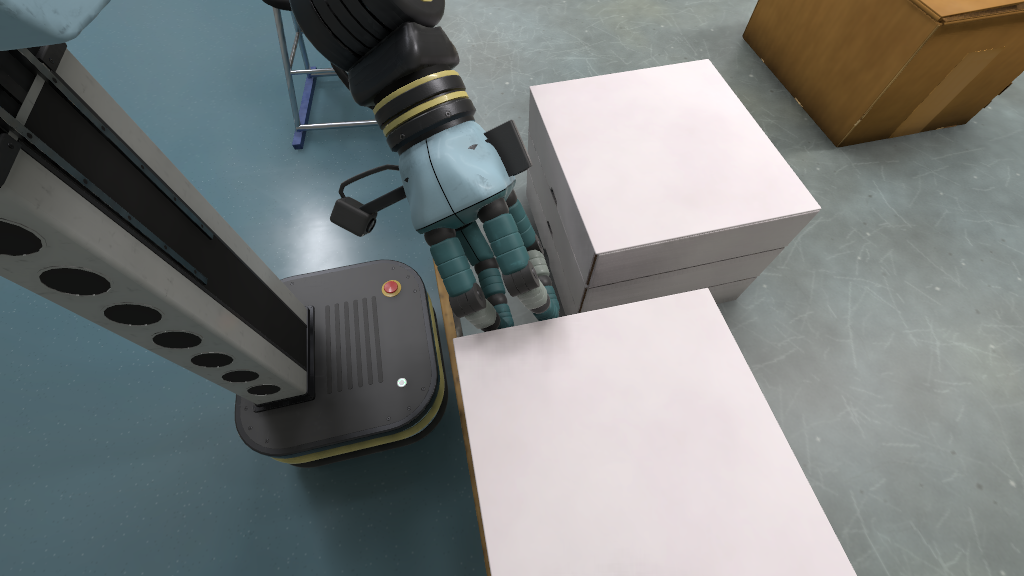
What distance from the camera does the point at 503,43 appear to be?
693 mm

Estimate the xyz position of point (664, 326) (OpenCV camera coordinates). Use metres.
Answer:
(0.103, 0.026, 0.292)

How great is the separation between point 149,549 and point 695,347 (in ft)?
4.360

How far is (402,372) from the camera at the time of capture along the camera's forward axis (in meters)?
0.958

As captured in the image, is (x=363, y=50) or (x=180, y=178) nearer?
(x=363, y=50)

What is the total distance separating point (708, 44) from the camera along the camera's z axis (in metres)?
0.689

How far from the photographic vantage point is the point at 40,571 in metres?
0.984

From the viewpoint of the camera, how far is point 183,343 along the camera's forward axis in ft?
2.103

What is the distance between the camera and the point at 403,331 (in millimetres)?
1006

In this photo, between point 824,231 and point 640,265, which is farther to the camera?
point 824,231

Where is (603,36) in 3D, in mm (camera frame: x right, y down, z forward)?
(148, -408, 702)

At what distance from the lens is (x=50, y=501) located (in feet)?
3.461

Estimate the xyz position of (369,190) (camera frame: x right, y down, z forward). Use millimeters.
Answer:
(-509, -348, 1546)

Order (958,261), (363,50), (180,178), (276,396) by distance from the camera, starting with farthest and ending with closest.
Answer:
(276,396), (180,178), (958,261), (363,50)

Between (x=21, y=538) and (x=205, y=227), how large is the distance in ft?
3.383

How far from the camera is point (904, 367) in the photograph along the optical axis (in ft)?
1.391

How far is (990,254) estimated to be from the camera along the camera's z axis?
1.604ft

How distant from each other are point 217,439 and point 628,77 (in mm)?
1276

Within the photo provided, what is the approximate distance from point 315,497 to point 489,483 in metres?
1.021

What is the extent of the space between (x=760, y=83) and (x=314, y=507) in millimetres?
1254

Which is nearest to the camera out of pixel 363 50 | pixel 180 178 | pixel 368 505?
pixel 363 50

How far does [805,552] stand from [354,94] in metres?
0.357
